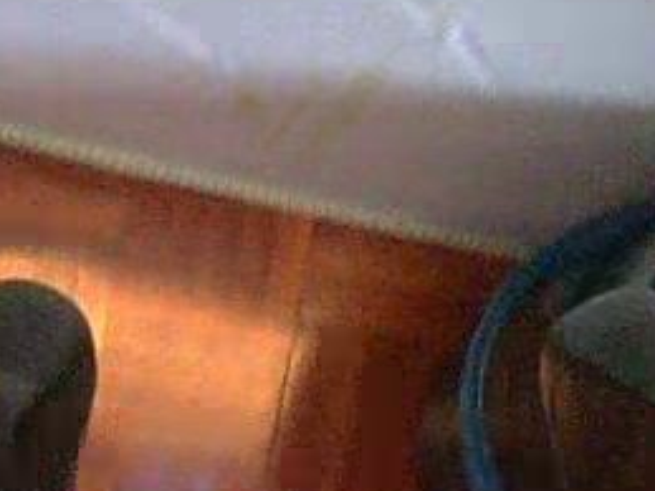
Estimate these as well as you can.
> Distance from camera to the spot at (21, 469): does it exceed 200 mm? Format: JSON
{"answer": false}
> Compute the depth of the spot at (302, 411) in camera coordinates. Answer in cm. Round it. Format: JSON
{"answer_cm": 67}
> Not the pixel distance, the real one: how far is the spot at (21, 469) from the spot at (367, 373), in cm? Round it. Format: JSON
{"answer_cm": 62}
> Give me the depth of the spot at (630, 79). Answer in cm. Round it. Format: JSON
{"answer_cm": 44}
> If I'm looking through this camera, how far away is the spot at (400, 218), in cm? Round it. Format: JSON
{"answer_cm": 69}
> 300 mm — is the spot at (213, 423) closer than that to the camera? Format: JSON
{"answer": false}
